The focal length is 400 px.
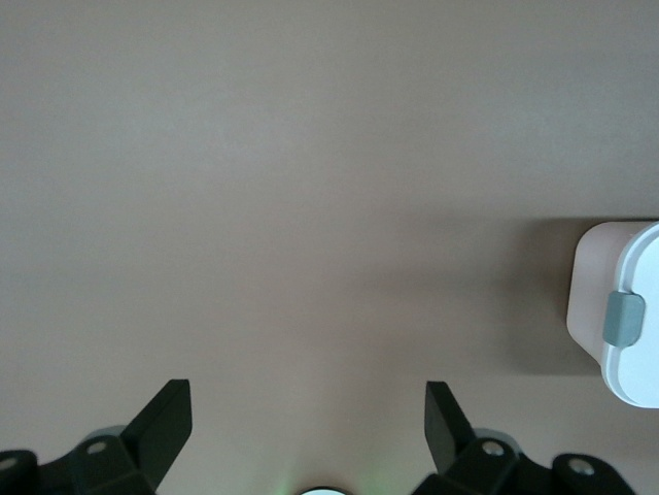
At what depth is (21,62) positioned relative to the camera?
0.559 metres

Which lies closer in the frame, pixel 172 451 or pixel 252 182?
pixel 172 451

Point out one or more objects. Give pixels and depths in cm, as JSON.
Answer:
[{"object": "clip", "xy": [620, 318], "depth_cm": 45.9}, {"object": "box", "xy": [591, 300], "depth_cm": 53.5}]

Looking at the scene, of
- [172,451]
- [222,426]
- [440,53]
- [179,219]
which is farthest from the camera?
[222,426]

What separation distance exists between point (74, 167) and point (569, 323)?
30.79 inches

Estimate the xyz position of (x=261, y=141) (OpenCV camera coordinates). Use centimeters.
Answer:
(-10.4, -16.0, 57.9)

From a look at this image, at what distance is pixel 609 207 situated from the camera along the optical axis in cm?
59.3

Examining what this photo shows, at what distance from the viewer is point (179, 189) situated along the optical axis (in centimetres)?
59.4

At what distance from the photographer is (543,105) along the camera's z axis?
56.4 centimetres

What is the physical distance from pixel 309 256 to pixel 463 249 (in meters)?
0.236

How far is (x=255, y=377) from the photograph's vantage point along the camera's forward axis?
657 mm

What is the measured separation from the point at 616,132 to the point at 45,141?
83.1 centimetres

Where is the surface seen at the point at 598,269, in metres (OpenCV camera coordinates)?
(0.348, 0.023, 0.518)

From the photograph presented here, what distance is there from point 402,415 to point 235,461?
0.302 meters

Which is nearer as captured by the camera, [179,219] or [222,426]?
[179,219]

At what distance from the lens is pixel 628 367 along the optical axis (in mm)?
477

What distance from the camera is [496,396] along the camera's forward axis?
0.660 meters

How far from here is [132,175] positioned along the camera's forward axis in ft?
1.938
